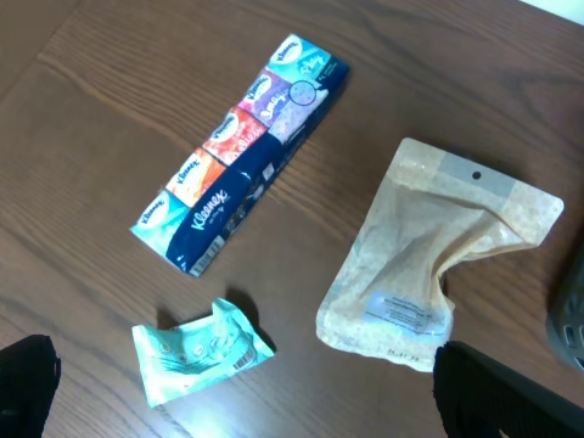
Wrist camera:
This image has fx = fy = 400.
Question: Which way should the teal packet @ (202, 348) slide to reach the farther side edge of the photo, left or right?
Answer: Right

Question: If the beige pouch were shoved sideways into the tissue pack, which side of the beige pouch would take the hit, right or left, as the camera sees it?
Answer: Left

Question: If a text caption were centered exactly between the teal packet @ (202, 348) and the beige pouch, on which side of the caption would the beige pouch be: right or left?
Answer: Right

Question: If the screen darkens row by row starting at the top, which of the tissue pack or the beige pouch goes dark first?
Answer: The tissue pack

